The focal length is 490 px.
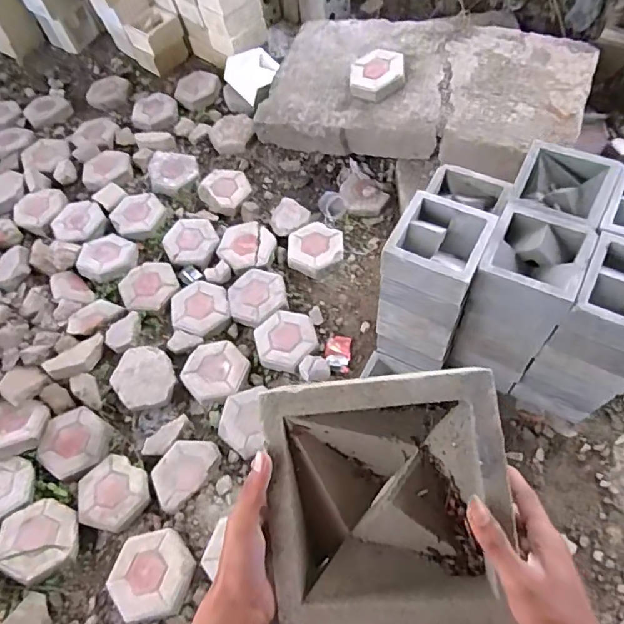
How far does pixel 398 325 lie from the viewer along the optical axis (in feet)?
4.182

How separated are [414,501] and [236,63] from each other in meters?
2.252

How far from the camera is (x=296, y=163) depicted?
2.056 m

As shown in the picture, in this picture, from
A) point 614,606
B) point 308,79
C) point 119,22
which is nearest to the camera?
point 614,606

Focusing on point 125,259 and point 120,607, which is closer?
point 120,607

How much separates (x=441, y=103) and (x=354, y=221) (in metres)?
0.511

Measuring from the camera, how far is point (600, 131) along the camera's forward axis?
6.409 ft

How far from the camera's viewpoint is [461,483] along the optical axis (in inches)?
16.87

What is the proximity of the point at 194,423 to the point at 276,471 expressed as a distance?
120.0 cm

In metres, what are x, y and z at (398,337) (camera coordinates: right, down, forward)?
(0.232, 0.068, 1.321)

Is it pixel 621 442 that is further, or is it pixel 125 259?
pixel 125 259

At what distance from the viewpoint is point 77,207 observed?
198.9 cm

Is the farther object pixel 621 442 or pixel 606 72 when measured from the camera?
pixel 606 72

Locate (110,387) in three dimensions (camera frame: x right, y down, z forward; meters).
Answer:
(-0.654, 0.246, 1.598)

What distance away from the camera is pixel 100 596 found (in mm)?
1287

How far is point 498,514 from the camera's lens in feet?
1.278

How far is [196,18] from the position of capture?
7.807 feet

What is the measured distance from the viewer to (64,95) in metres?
2.477

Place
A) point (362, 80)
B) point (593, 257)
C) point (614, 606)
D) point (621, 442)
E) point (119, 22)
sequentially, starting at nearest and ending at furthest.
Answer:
point (593, 257) → point (614, 606) → point (621, 442) → point (362, 80) → point (119, 22)

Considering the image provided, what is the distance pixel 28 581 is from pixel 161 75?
2.270m

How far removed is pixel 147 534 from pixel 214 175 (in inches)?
53.51

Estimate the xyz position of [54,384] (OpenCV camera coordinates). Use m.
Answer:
(-0.831, 0.235, 1.588)

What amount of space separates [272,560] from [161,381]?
1.262m
